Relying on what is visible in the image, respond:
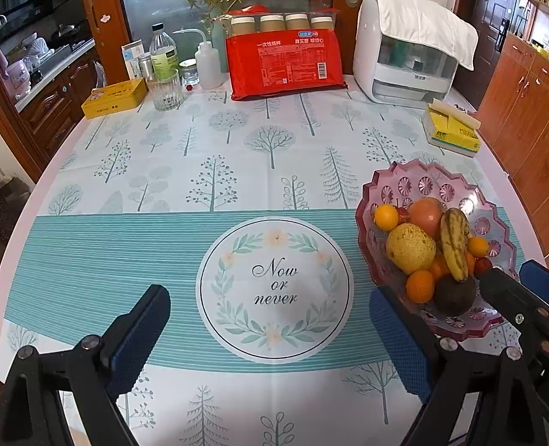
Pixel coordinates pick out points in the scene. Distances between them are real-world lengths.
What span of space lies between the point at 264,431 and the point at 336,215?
0.316 metres

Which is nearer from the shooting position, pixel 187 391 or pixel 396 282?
pixel 187 391

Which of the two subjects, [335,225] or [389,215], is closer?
[389,215]

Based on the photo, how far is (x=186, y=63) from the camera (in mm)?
596

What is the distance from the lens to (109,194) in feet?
1.368

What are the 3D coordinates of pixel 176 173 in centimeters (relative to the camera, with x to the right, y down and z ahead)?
(-17.7, -8.9, 44.3)

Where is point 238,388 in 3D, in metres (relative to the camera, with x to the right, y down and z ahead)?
(-0.040, 0.191, 0.259)

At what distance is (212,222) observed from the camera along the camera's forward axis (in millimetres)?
385

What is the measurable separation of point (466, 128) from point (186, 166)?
24.58 inches

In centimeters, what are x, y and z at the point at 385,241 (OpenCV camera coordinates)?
(15.3, 2.6, 33.6)

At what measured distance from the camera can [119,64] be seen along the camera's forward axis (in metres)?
0.618

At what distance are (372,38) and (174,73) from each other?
0.488 metres

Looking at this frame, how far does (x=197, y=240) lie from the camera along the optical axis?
36.8cm

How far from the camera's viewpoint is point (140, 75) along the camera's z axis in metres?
0.628

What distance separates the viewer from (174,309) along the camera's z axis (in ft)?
1.016

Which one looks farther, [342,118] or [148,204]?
[342,118]

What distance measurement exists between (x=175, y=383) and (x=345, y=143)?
1.626 feet

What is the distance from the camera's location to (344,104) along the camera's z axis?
577 millimetres

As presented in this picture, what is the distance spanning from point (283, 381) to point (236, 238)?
0.668 feet

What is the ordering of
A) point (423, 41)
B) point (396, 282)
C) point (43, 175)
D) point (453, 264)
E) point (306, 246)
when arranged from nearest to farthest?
point (453, 264) < point (396, 282) < point (306, 246) < point (423, 41) < point (43, 175)

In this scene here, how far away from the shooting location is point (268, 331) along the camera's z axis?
298 millimetres

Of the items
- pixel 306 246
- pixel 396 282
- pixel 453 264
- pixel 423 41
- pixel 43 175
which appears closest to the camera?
pixel 453 264

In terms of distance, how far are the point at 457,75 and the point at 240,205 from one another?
347.0 cm
